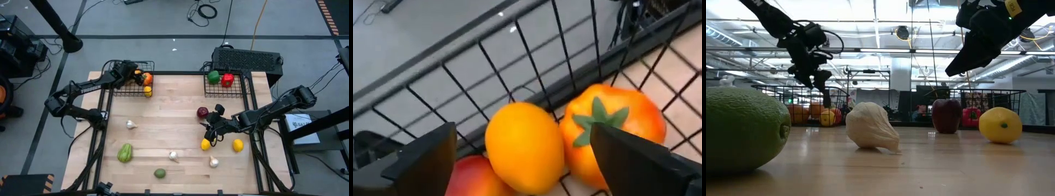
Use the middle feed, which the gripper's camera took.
(1) So is the tomato seen at 642,117 left of the fingers, or right of them?
Solution: right
(2) Should the end effector go left or right so it's aligned with the red-yellow fruit seen at 476,191?
Solution: left
(3) how far do I still have to push forward to be even with the orange citrus seen at 524,147
(Unit: mm)
Solution: approximately 39 millimeters
(4) If the end effector should aim straight at the orange citrus seen at 524,147, what in-plane move is needed, in mm?
Solution: 4 millimeters to the right, 30 millimeters down
(5) if the hand moves 30 millimeters straight ahead, does it still fall short of the tomato seen at 642,117
Solution: yes
(6) How far forward of the tool tip is the red-yellow fruit seen at 476,191, along the tool axis, in mm?
Solution: approximately 40 millimeters
